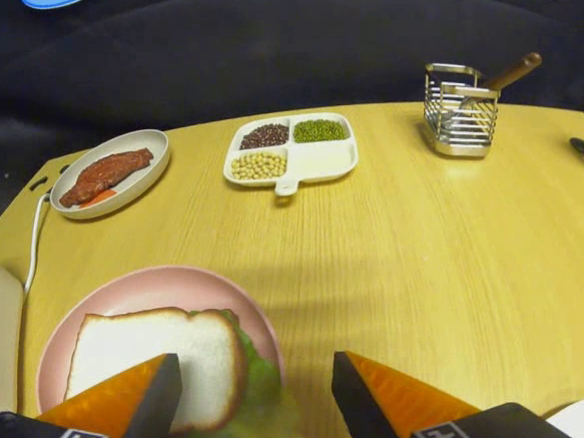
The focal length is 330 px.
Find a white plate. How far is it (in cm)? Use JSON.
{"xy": [143, 138], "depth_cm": 48.9}
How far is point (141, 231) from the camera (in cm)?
35.5
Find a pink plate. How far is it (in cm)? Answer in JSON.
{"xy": [183, 287], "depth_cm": 25.2}
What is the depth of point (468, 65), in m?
0.41
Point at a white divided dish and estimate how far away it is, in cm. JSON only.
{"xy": [317, 161], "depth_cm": 35.5}
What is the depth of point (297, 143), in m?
0.38
